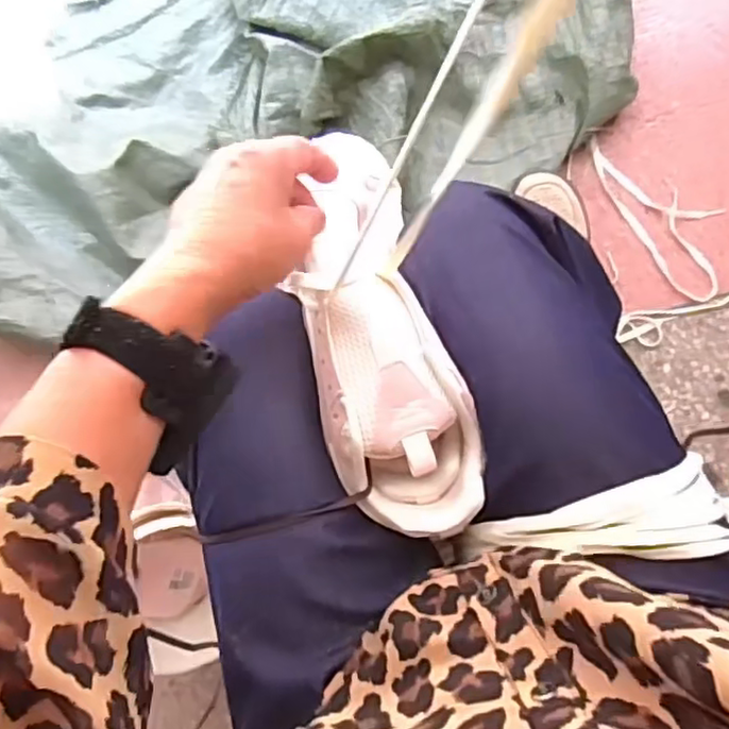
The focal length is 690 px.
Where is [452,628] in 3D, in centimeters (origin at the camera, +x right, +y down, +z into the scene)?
(4.7, 14.1, 36.7)

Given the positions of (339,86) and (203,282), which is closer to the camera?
(203,282)

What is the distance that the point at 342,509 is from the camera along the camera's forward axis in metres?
0.44

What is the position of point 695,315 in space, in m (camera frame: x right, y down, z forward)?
(0.419, -0.062, 0.880)

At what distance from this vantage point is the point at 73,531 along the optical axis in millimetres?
241

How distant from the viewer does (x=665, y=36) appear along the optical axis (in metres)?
0.94

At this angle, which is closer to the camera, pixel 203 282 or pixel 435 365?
pixel 203 282

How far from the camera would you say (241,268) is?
0.32 metres

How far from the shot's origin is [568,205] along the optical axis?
0.81m

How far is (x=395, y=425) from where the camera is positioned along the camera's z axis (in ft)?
1.34

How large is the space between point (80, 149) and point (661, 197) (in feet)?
2.57

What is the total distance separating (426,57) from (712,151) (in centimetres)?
39.2

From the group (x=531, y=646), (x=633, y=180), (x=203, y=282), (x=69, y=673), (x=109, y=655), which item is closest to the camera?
(x=69, y=673)

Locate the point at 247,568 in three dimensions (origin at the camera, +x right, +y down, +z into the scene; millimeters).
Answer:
(-74, 127, 429)

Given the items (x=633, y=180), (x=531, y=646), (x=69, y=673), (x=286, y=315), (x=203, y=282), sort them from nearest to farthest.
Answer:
1. (x=69, y=673)
2. (x=203, y=282)
3. (x=531, y=646)
4. (x=286, y=315)
5. (x=633, y=180)

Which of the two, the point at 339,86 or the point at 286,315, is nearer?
the point at 286,315

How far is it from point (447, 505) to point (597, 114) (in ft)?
2.13

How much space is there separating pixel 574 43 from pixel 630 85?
89 millimetres

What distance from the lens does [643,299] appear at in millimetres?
895

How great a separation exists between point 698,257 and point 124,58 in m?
0.84

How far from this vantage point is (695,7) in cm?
93.5

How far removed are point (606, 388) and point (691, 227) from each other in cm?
58.4

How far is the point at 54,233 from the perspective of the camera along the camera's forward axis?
974mm
